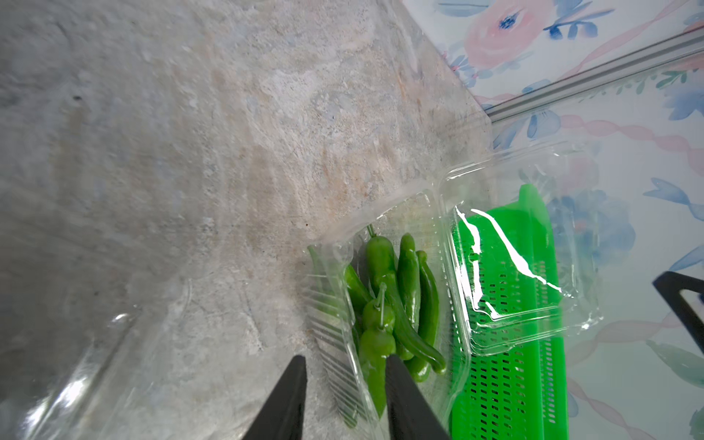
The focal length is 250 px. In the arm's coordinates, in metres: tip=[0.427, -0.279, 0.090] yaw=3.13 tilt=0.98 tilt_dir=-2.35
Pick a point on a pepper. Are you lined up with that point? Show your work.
Pepper: pixel (419, 367)
Going straight down, the gripper lands at: (258, 331)
Gap right in the picture: about 0.097 m
Gap up in the picture: about -0.032 m
Picture right, in the arm's axes = (cos(yaw), sin(yaw)) = (cos(3.13), sin(3.13)) = (-1.000, 0.012)
Picture up, in the arm's axes = (-sin(yaw), cos(yaw)) = (-0.012, -1.000)
Move = gap right * picture right + gap up * picture up = 0.097 * (-1.000, 0.012) + (-0.032) * (-0.012, -1.000) = (-0.097, 0.033) m
Goal = tip + move = (0.427, -0.279) + (-0.097, 0.033) = (0.330, -0.246) m
Length of the move = sqrt((-0.097)^2 + 0.033^2) = 0.102 m
Lined up (within 0.02 m)? 0.102 >= 0.02, so no
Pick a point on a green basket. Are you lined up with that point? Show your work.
Green basket: pixel (512, 399)
Going straight down, the gripper lands at: (258, 331)
Gap right in the picture: about 0.246 m
Gap up in the picture: about -0.093 m
Picture right, in the arm's axes = (cos(yaw), sin(yaw)) = (cos(3.13), sin(3.13)) = (-1.000, 0.012)
Picture up, in the arm's axes = (-sin(yaw), cos(yaw)) = (-0.012, -1.000)
Move = gap right * picture right + gap up * picture up = 0.246 * (-1.000, 0.012) + (-0.093) * (-0.012, -1.000) = (-0.245, 0.096) m
Goal = tip + move = (0.427, -0.279) + (-0.245, 0.096) = (0.182, -0.183) m
Length of the move = sqrt((-0.245)^2 + 0.096^2) = 0.263 m
Lined up (within 0.02 m)? 0.263 >= 0.02, so no
